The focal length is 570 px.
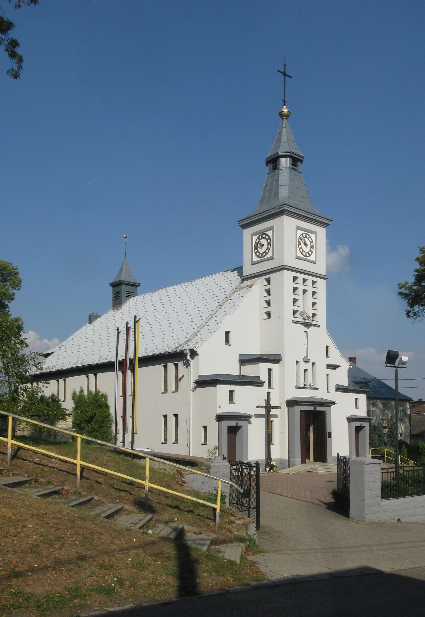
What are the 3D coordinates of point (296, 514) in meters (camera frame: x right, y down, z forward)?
(2.42, 5.98, 16.44)

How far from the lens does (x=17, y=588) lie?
672cm

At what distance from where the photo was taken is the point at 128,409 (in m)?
33.2

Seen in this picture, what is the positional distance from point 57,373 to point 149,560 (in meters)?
33.7

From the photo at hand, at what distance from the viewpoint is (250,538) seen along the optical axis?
11219mm

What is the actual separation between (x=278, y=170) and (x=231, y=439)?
1611 cm

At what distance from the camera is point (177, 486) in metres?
13.7

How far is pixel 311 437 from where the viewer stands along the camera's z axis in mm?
31359

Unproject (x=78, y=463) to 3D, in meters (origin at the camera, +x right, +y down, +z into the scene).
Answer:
(-2.72, 3.15, 11.48)

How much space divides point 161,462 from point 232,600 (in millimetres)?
7750

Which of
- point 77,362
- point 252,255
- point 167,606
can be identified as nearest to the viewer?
point 167,606

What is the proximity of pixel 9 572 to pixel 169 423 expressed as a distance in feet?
74.9

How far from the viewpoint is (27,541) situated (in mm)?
7898

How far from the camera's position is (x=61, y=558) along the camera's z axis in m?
7.73

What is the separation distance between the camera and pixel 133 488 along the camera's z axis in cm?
1290

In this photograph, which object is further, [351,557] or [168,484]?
[168,484]

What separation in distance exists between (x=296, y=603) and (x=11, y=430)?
760cm

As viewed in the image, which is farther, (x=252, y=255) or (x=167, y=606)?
(x=252, y=255)

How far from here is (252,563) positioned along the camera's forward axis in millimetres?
9875

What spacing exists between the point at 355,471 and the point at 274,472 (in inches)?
515

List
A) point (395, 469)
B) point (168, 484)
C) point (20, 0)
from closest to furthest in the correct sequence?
point (20, 0), point (168, 484), point (395, 469)

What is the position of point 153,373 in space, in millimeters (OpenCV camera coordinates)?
(-3239, 3611, 31281)
